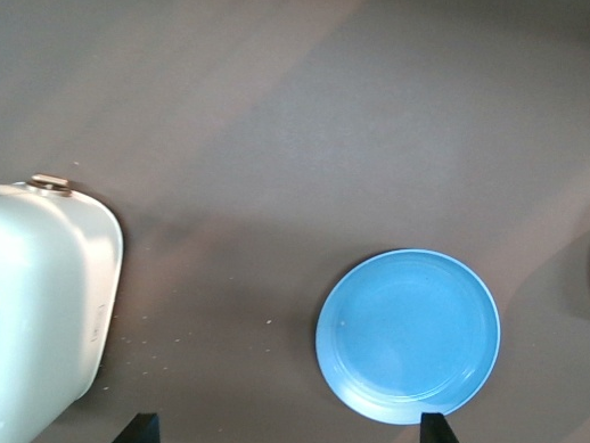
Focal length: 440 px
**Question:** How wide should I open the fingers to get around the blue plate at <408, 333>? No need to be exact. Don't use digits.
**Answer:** Eight inches

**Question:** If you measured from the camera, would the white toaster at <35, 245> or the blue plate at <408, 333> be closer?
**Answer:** The white toaster

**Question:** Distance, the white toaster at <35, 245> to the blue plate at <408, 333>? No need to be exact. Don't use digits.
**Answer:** Fourteen inches

